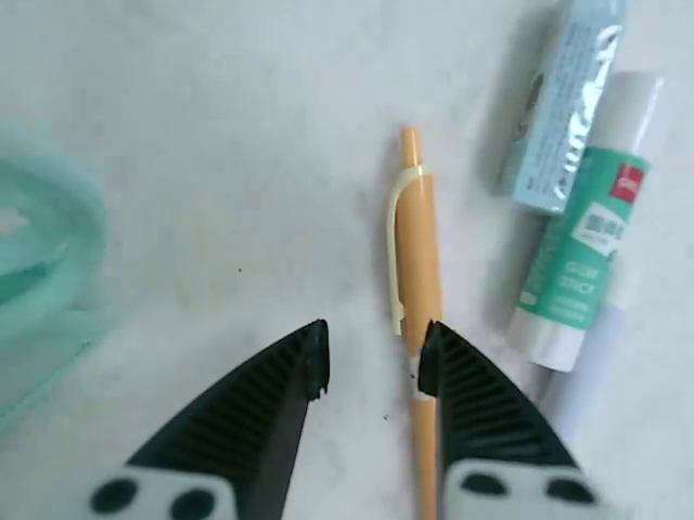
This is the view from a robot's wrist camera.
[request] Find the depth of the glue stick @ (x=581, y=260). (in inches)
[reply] 5.2 in
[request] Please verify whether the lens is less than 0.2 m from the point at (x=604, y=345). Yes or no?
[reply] yes
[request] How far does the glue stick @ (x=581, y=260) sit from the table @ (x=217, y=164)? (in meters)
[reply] 0.104 m
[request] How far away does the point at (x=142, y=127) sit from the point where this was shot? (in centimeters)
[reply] 13.7 cm
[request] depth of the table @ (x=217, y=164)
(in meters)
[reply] 0.140 m
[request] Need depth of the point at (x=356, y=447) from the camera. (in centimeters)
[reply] 15.3 cm
